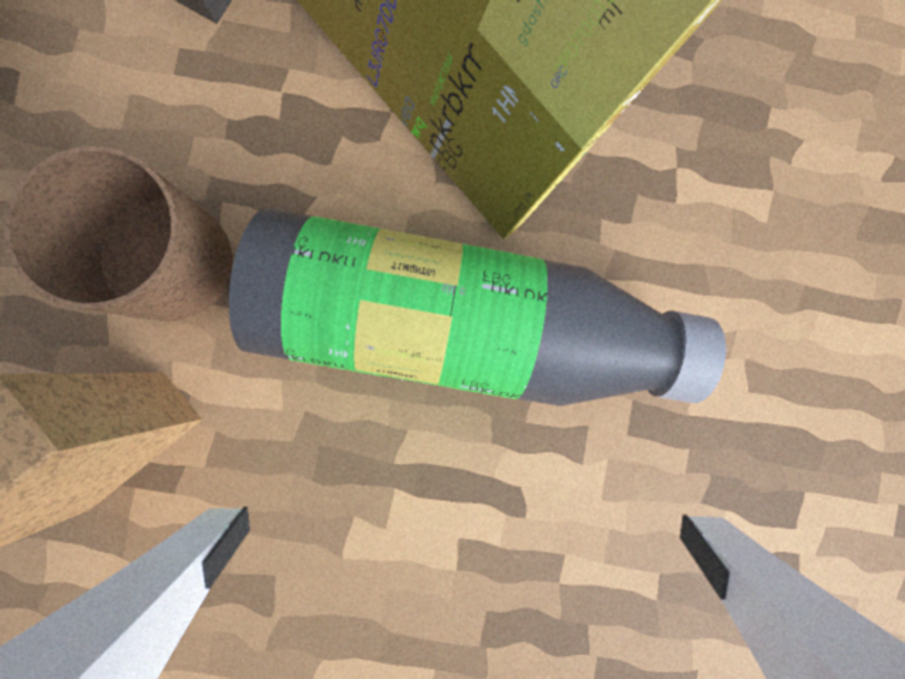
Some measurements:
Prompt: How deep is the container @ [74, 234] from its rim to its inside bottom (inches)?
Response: ~1.5 inches.

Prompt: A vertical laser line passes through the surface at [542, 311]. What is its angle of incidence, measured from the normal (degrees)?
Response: ~7°.

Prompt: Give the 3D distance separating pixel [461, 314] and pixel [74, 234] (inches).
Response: ~5.2 inches.

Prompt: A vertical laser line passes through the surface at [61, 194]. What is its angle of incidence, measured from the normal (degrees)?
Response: ~90°.

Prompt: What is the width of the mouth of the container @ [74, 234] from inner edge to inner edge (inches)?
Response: ~1.7 inches.

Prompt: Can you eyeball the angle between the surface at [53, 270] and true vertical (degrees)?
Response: ~0°.

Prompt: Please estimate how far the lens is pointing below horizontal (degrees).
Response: ~85°.

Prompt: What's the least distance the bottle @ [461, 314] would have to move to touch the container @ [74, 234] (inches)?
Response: ~0.7 inches.

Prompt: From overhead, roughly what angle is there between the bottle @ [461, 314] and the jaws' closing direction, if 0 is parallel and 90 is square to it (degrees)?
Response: ~9°.

